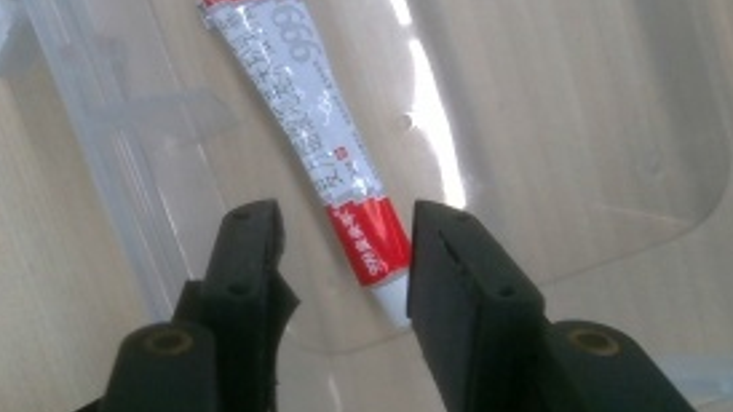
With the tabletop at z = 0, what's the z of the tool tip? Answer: around 98 mm
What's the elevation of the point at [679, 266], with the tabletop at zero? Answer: around 0 mm
